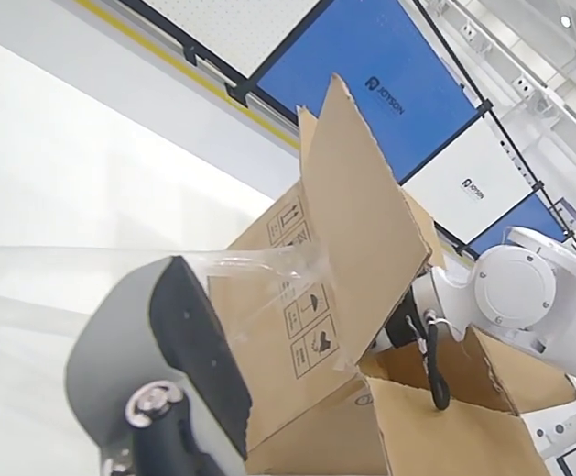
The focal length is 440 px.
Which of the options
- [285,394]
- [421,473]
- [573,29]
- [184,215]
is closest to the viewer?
[421,473]

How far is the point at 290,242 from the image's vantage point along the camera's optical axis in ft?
1.437

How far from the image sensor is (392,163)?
134.81 inches

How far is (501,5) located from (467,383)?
9419mm

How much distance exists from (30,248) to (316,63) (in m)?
2.578

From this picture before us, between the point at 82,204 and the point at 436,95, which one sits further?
the point at 436,95

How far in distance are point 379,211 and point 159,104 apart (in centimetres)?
203.3

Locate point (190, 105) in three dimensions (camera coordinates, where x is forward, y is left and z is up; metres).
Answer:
(2.351, 0.457, 0.642)

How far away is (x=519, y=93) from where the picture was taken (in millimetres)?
7059

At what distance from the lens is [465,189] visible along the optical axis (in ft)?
12.500

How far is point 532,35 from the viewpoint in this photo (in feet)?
24.851

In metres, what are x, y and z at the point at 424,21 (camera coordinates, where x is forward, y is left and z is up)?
(2.754, -0.849, 1.393)

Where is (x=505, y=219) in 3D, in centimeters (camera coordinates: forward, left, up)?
(427.4, -226.1, 21.6)

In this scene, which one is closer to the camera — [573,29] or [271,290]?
[271,290]

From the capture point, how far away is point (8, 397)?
0.330m

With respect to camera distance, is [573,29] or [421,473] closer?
[421,473]

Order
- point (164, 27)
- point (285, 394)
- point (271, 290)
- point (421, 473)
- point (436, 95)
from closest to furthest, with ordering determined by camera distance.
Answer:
point (421, 473)
point (285, 394)
point (271, 290)
point (164, 27)
point (436, 95)

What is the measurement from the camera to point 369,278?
0.985 feet

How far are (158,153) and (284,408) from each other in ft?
1.350

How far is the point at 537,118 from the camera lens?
7077mm

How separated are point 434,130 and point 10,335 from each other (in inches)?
130.13

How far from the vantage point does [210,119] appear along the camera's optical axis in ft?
7.820

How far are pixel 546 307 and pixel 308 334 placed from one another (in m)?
0.216
